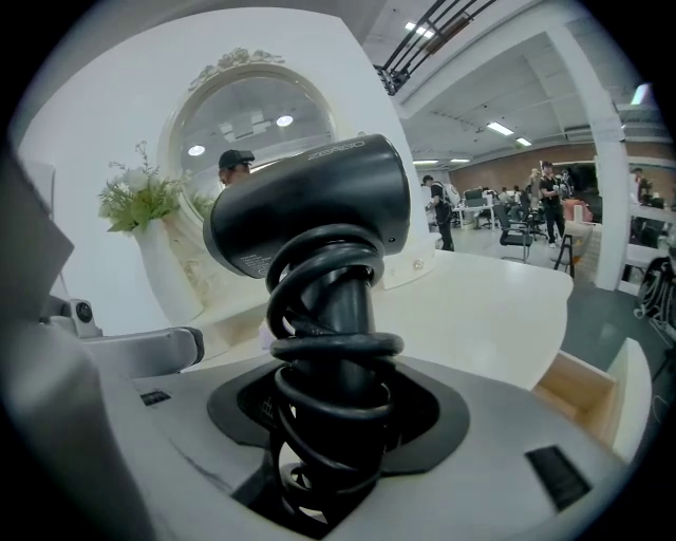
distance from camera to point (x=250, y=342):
29.5cm
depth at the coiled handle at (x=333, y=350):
6.4cm
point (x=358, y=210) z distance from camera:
7.6cm
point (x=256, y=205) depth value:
8.0cm
